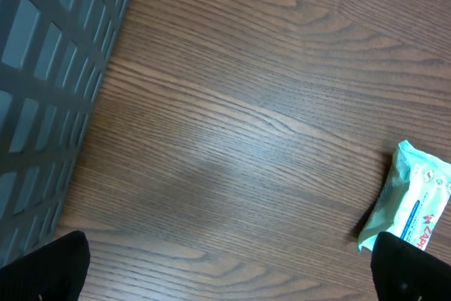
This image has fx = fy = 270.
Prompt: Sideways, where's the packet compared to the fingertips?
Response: 198 millimetres to the right.

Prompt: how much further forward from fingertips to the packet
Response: ~161 millimetres.

